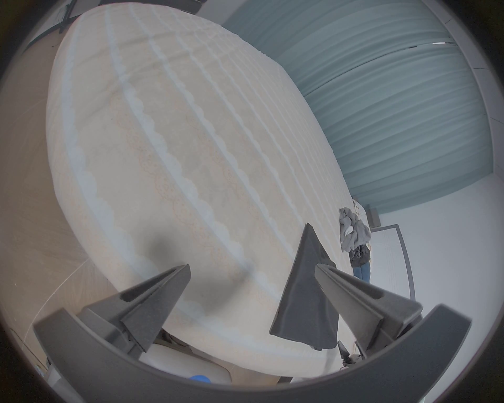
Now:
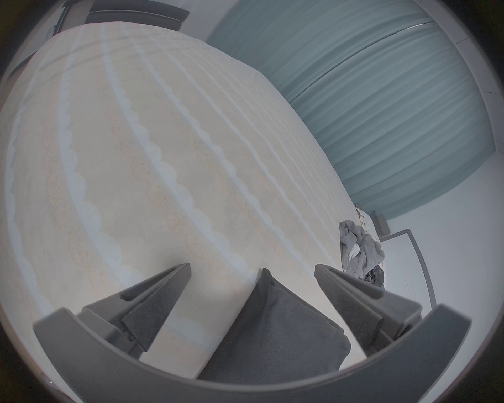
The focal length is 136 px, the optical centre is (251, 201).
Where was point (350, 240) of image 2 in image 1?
[347, 222]
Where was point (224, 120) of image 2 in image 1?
[281, 135]
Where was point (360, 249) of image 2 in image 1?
[353, 229]
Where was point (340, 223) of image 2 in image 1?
[340, 209]
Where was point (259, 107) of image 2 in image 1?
[291, 116]
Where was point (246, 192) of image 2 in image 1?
[298, 184]
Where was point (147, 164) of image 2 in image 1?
[266, 168]
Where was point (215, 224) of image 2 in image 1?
[292, 200]
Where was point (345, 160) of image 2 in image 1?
[347, 156]
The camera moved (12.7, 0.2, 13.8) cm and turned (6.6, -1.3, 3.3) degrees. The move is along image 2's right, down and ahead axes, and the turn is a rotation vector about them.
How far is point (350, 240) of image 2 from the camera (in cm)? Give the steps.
In image 1: (347, 222)
Lens distortion: too large to triangulate
Estimated depth ≈ 36.6 cm
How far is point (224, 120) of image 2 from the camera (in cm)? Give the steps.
In image 1: (281, 135)
Lens distortion: too large to triangulate
Estimated depth ≈ 21.8 cm
